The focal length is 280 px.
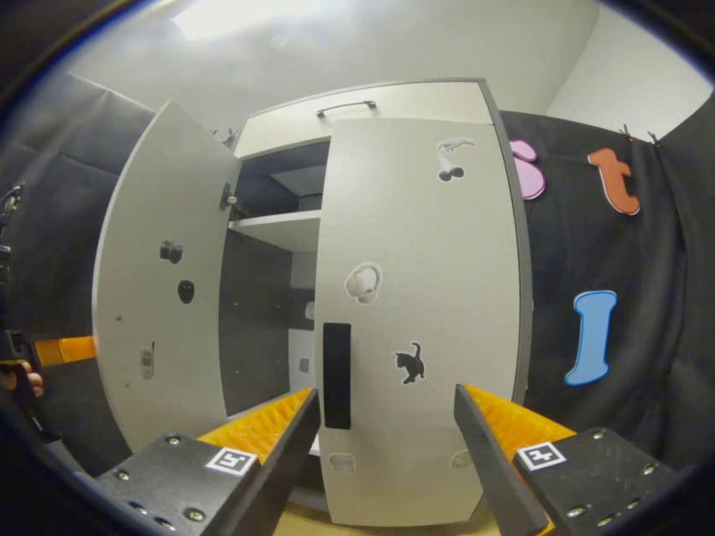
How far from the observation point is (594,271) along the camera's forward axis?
534mm

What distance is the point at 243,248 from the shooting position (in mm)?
529

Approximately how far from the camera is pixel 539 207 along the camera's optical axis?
61.4 centimetres

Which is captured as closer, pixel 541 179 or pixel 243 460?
pixel 243 460

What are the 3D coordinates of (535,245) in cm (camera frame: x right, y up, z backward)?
(47.7, 7.4, -61.3)

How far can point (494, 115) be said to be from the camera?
361 millimetres

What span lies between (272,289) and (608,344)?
941 mm

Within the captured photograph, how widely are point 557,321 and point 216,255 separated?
0.820 meters

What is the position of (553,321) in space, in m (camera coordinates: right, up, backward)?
(0.523, -0.159, -0.575)

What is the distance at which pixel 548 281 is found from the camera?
1.938 feet

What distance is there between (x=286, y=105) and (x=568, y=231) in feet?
2.615

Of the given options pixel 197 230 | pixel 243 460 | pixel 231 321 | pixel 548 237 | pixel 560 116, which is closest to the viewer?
pixel 243 460

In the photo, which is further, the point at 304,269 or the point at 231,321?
the point at 304,269

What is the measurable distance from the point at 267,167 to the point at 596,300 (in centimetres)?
91.8

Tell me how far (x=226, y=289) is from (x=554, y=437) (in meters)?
0.532

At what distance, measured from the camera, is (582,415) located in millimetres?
488

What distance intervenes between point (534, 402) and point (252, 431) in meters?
0.808

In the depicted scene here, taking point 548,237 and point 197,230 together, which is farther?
point 548,237

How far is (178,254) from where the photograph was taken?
0.348m

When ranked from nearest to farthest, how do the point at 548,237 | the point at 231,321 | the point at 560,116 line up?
the point at 231,321 → the point at 548,237 → the point at 560,116

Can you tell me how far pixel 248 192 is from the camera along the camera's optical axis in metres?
0.525

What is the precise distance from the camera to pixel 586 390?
500 millimetres

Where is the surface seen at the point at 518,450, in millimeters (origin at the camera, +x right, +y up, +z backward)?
(57, -76, -64)
